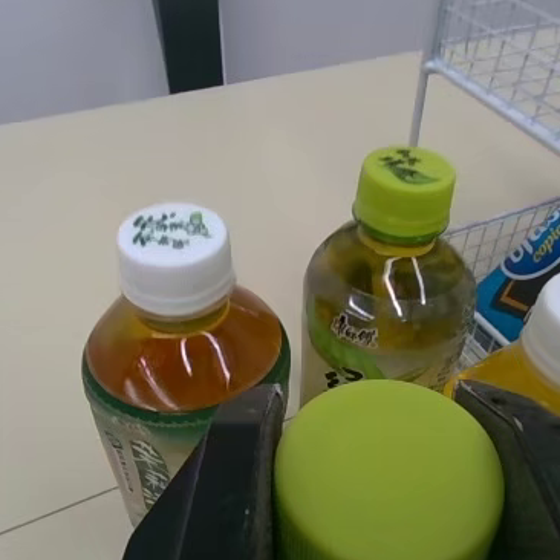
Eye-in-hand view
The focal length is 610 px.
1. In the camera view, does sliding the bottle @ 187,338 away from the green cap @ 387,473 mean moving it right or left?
Left
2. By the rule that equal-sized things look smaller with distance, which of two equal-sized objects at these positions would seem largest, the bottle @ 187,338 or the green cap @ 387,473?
The green cap
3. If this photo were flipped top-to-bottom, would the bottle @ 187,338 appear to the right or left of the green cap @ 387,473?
Left
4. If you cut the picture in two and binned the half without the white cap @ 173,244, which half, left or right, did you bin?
Right
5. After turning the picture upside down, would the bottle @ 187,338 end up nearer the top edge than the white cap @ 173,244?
Yes
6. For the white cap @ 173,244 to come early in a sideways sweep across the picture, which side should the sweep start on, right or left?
Left
